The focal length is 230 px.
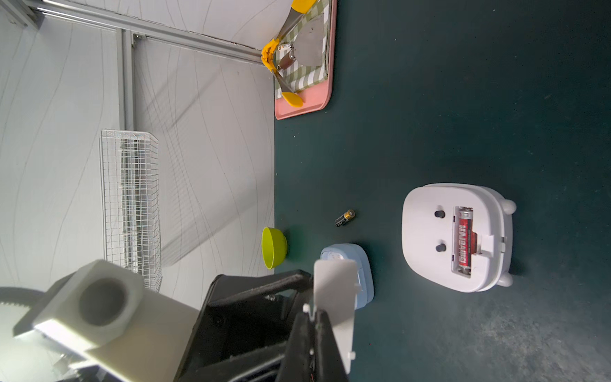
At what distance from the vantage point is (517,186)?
202 mm

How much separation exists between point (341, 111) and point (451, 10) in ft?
0.651

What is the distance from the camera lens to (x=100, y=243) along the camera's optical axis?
57.7cm

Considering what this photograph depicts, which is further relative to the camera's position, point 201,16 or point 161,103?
point 161,103

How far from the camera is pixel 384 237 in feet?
1.098

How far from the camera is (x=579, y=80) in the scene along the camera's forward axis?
17.3cm

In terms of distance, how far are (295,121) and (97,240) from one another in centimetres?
56.2

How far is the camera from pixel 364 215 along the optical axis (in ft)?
1.218

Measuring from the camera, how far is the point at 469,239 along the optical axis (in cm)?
19.8

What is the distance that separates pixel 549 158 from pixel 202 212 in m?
0.704

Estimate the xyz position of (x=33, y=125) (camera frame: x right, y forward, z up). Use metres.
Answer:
(-0.611, 0.526, 0.137)

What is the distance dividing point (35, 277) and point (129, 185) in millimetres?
271

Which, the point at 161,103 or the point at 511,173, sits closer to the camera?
the point at 511,173

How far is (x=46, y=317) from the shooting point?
0.329 feet

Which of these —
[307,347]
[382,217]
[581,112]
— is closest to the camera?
[307,347]

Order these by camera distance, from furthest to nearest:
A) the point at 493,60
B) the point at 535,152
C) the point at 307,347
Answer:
the point at 493,60 > the point at 535,152 > the point at 307,347

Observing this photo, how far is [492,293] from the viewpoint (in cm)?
21.6

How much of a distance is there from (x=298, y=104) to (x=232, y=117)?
268mm

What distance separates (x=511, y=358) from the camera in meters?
0.203

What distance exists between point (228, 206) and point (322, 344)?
0.678 m

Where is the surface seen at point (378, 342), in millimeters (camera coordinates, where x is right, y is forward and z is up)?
(107, 344, -209)

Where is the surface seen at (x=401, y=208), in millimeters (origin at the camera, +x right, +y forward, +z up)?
(126, 309, -22)
